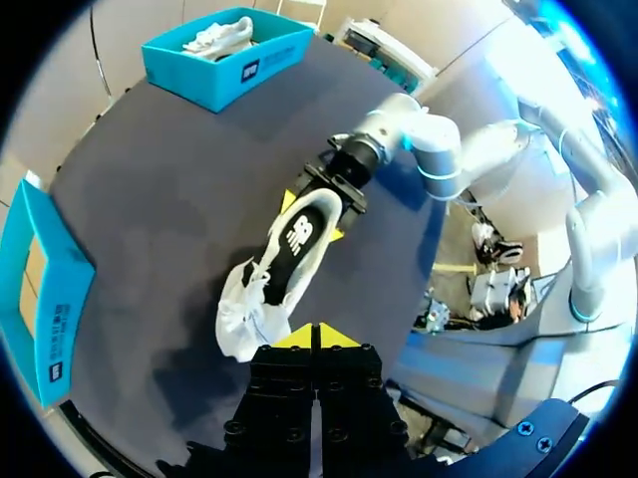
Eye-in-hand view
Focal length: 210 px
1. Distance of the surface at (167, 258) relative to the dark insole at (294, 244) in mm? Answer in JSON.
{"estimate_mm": 220}
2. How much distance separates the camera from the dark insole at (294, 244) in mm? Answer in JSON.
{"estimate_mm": 332}
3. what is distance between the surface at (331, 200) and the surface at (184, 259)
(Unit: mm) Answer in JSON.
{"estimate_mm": 254}
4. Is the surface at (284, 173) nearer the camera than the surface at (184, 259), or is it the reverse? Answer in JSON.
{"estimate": "surface at (184, 259)"}
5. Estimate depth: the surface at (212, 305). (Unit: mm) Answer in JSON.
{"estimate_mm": 305}
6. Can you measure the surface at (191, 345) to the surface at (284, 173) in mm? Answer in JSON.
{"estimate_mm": 358}
